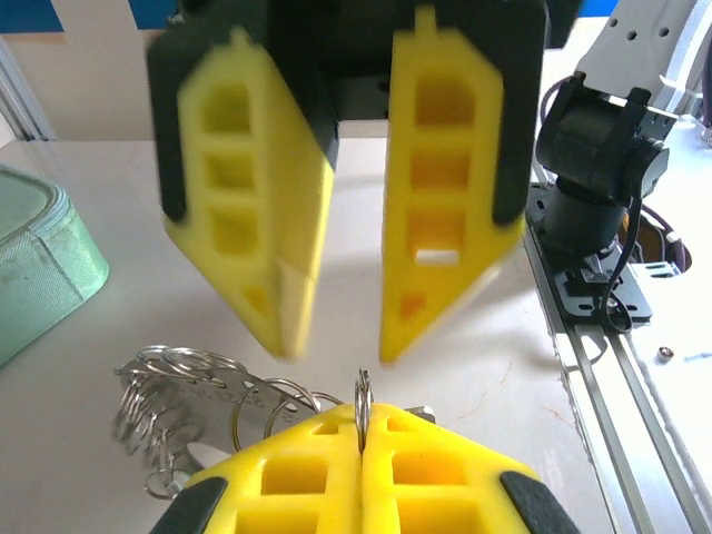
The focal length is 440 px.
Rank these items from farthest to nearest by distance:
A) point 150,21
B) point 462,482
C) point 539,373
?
point 150,21, point 539,373, point 462,482

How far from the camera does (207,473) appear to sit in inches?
2.65

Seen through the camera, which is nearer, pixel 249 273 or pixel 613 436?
pixel 249 273

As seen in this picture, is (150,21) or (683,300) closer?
(683,300)

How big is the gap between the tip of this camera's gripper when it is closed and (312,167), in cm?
6.4

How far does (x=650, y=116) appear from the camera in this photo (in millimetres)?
296

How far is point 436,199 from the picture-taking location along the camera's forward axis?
78 millimetres

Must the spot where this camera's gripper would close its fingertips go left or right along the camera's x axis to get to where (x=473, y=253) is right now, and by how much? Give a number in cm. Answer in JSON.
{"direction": "right", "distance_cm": 2.0}

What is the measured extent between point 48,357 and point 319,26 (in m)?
0.368

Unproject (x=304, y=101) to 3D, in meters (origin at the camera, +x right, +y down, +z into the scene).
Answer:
(-0.012, -0.039, 0.104)

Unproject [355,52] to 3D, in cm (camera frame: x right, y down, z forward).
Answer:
(0.0, -5.3, 10.8)

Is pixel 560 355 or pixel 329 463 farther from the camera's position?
pixel 560 355

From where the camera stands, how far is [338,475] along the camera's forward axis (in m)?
0.066

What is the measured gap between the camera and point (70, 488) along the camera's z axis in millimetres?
272

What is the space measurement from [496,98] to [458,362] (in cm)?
27.8

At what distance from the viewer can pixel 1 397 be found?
1.057 ft

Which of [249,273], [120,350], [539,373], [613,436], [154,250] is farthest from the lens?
[154,250]

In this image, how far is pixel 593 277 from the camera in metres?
0.370

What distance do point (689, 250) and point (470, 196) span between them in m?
0.441

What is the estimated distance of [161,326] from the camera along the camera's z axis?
0.368 metres

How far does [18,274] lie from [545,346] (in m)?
0.408

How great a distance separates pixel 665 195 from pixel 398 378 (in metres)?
0.380

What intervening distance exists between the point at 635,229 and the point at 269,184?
31.6cm

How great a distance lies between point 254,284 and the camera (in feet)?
0.293

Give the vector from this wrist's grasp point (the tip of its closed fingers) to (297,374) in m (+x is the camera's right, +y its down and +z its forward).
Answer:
(-0.046, 0.046, 0.234)

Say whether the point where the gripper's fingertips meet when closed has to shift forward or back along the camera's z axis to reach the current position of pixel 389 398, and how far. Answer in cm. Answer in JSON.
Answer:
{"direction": "forward", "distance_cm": 21.4}

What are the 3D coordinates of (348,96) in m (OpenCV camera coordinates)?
(-0.002, -0.049, 0.125)
